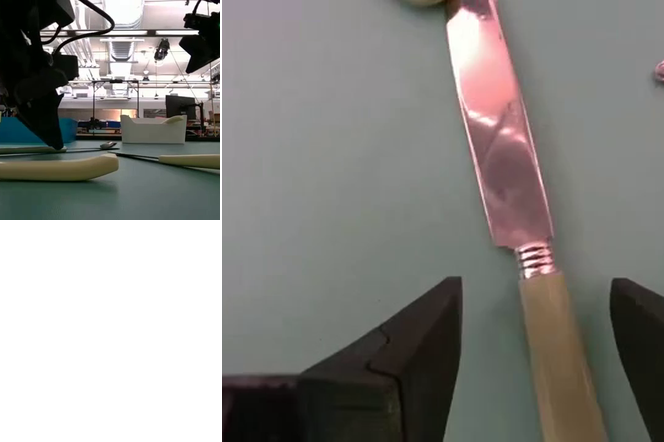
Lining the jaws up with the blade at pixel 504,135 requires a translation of 0.9 cm left and 4.0 cm up.
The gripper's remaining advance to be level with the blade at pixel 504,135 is 2.2 cm.
